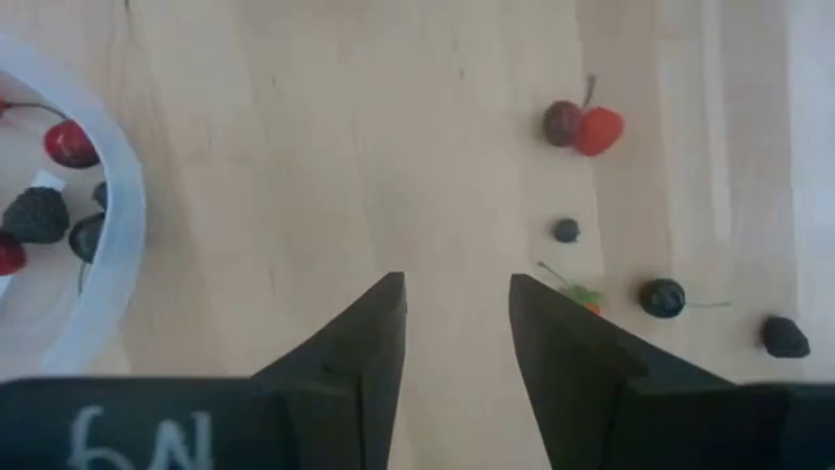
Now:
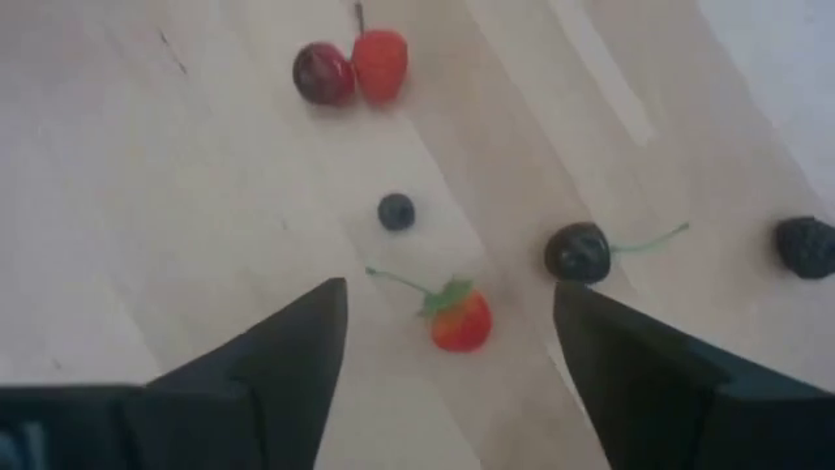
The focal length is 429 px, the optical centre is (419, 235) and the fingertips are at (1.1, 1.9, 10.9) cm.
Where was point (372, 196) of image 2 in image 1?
[551, 212]
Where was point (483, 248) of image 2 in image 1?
[603, 272]
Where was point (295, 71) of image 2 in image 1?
[547, 116]
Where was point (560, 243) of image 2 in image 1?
[658, 290]
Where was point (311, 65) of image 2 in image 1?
[559, 116]
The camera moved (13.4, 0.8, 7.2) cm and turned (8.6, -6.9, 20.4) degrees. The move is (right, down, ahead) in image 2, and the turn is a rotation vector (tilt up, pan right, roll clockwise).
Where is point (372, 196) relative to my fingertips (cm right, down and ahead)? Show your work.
Match in image 1: (551, 212)
Lens distortion: small
Corrected for the turn = (551, 212) rotated by (-8.6, 6.9, -20.4) degrees = (602, 220)
Shift in x = 602 - 372 = 230 px
Pixels from centre = 602 - 419 = 183 px
Depth = (focal length * move right - pixels from centre * move ahead) / shift = (429 * 13.4 - 183 * 7.2) / 230 = (5748.6 - 1317.6) / 230 = 4431 / 230 = 19.3 cm
Right of the camera = (x - centre x) * depth / focal length = (372 - 419) * 19.3 / 429 = -2.1 cm
Down from the camera = (y - centre y) * depth / focal length = (196 - 235) * 19.3 / 429 = -1.8 cm
Offset = (right, down, depth) - fingertips = (-2.1, -1.8, 19.3) - (1.1, 1.9, 10.9) = (-3.2, -3.7, 8.4) cm
Between the fingers? no
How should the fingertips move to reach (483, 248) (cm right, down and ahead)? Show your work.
Match in image 1: (603, 272)
Lens distortion: small
Corrected for the turn = (603, 272) rotated by (-8.6, 6.9, -20.4) degrees = (683, 259)
Shift in x = 683 - 483 = 200 px
Pixels from centre = 683 - 419 = 264 px
Depth = (focal length * move right - pixels from centre * move ahead) / shift = (429 * 13.4 - 264 * 7.2) / 200 = (5748.6 - 1900.8) / 200 = 3847.8 / 200 = 19.2 cm
Right of the camera = (x - centre x) * depth / focal length = (483 - 419) * 19.2 / 429 = 2.9 cm
Down from the camera = (y - centre y) * depth / focal length = (248 - 235) * 19.2 / 429 = 0.6 cm
Offset = (right, down, depth) - fingertips = (2.9, 0.6, 19.2) - (1.1, 1.9, 10.9) = (1.8, -1.3, 8.3) cm
Between the fingers? no
